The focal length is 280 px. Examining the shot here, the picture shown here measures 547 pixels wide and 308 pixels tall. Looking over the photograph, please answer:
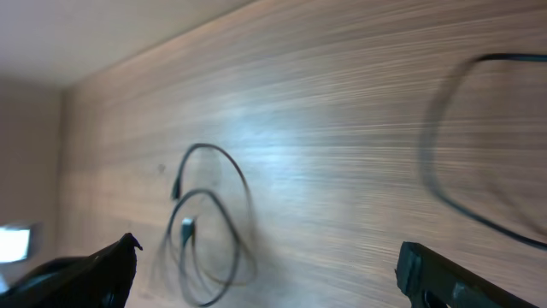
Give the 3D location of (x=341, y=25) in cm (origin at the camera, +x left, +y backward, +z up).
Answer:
(-8.8, -34.4, 16.0)

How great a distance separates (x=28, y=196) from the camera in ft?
2.830

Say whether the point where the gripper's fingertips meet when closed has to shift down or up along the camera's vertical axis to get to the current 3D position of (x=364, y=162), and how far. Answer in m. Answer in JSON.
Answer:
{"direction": "up", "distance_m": 0.024}

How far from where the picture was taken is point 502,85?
25.0 cm

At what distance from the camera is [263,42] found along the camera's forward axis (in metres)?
0.415

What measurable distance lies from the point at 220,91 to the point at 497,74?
36.4cm

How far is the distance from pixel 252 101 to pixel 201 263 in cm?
29.1

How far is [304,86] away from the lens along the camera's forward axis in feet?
1.219

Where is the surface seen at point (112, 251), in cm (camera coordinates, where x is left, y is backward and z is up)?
(4.7, -8.2, -2.9)

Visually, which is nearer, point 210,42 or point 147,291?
point 210,42

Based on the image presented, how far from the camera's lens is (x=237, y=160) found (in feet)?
1.438

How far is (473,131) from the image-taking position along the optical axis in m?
0.261

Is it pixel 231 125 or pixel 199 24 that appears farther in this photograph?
pixel 199 24

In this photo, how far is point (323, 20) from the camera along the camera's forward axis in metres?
0.358

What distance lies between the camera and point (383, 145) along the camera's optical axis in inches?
12.21

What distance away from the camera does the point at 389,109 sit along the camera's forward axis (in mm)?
307

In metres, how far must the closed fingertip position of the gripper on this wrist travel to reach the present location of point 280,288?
0.325

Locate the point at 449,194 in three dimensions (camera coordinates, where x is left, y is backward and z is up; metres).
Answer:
(-0.176, -0.271, -0.041)

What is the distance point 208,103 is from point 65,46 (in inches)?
16.39

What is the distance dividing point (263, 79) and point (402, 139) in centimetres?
21.3

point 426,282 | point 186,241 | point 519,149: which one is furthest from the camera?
point 186,241

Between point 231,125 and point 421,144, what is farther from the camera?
point 231,125

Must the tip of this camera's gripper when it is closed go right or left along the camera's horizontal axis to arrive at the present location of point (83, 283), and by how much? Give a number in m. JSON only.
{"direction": "left", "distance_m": 0.047}

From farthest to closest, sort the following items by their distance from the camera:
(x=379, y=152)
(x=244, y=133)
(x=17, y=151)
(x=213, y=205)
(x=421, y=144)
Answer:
(x=17, y=151)
(x=213, y=205)
(x=244, y=133)
(x=379, y=152)
(x=421, y=144)

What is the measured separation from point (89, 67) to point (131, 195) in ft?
1.268

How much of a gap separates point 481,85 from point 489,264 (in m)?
0.167

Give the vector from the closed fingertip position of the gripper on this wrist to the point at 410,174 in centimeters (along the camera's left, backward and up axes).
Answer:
(-14.9, -19.8, 1.2)
